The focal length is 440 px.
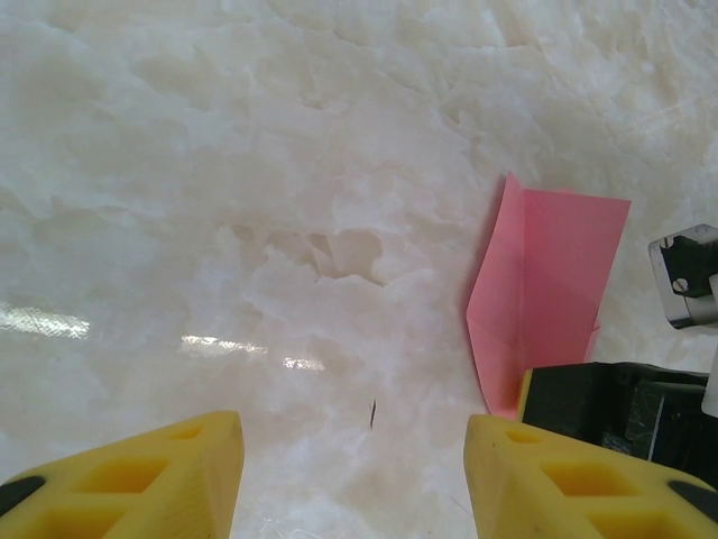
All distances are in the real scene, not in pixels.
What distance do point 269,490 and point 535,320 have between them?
17.4 centimetres

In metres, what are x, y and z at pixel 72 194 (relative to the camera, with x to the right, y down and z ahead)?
(-0.111, -0.031, 0.174)

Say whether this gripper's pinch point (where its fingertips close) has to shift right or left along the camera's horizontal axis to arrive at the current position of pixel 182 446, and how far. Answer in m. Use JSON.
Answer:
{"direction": "left", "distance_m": 0.029}

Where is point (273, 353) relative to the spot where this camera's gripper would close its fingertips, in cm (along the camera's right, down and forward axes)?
(-3.7, 0.2, 10.7)

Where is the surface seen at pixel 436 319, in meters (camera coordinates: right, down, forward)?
(0.046, 0.025, 0.239)

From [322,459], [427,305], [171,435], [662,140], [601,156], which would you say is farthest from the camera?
[662,140]

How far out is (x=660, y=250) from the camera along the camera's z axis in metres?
0.172

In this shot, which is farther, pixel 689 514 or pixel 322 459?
pixel 322 459

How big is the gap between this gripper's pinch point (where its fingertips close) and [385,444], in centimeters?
13.7

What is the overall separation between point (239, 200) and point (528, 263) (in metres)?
0.175

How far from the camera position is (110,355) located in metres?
0.175

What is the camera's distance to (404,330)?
0.230 meters

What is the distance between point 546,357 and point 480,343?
0.134 feet

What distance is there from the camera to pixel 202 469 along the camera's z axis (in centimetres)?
7.1

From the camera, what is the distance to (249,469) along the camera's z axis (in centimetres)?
19.2

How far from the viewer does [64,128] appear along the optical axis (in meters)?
0.175

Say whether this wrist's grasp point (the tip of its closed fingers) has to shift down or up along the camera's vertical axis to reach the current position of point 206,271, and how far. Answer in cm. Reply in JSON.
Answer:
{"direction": "up", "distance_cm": 3.5}

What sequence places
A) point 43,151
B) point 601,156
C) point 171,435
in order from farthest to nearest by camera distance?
point 601,156 → point 43,151 → point 171,435

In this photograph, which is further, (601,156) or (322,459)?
(601,156)

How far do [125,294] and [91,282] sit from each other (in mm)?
13

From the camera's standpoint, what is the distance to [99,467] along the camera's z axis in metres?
0.068

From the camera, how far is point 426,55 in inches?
10.03

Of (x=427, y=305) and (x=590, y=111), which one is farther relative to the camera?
(x=590, y=111)

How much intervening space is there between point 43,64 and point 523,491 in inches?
8.56

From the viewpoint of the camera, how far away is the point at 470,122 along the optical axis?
0.865ft

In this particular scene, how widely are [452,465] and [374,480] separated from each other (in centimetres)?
4.7

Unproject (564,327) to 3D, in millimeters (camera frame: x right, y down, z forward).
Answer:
(121, 31, 249)
